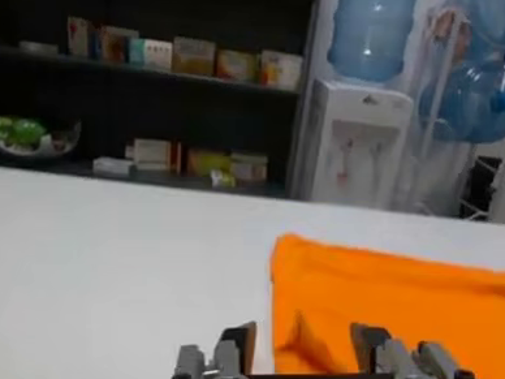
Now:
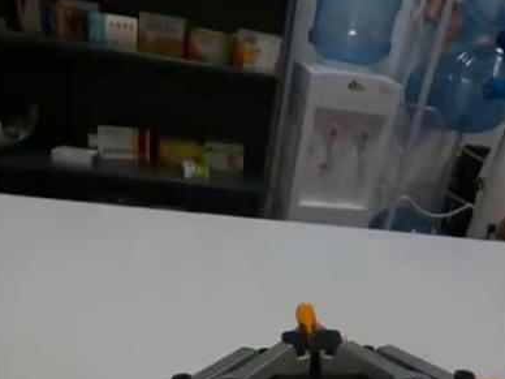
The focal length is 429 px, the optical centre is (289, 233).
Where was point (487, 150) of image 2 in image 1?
[499, 161]
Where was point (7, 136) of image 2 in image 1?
[55, 148]
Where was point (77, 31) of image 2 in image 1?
[119, 55]
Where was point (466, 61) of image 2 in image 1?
[474, 76]
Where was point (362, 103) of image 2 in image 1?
[376, 116]
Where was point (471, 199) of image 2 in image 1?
[485, 208]
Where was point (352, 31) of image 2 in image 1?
[367, 51]
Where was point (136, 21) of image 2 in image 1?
[171, 45]
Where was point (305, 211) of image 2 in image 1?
hidden
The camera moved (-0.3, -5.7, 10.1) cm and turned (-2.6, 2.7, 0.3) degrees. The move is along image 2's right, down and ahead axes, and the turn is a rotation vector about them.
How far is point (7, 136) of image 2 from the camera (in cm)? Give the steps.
Match in image 1: (55, 148)
Lens distortion: small
With the camera's turn undone = (55, 148) rotated by (2.6, -2.7, -0.3) degrees = (25, 126)
Shift in x = 25 - 7 = 18 px
Pixels from centre = 25 - 289 = -264 px
Depth = (focal length * move right - pixels from centre * move ahead) / shift = (429 * (-0.3) - (-264) * 10.1) / 18 = (-128.7 - (-2666.4)) / 18 = 2537.7 / 18 = 141.0 cm
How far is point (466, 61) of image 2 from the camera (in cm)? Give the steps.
Match in image 1: (474, 76)
Lens distortion: small
With the camera's turn undone = (474, 76) rotated by (2.6, -2.7, -0.3) degrees = (453, 56)
Shift in x = 453 - 466 = -13 px
Pixels from centre = 453 - 289 = 164 px
Depth = (focal length * move right - pixels from centre * move ahead) / shift = (429 * (-0.3) - 164 * 10.1) / (-13) = (-128.7 - 1656.4) / (-13) = -1785.1 / (-13) = 137.3 cm
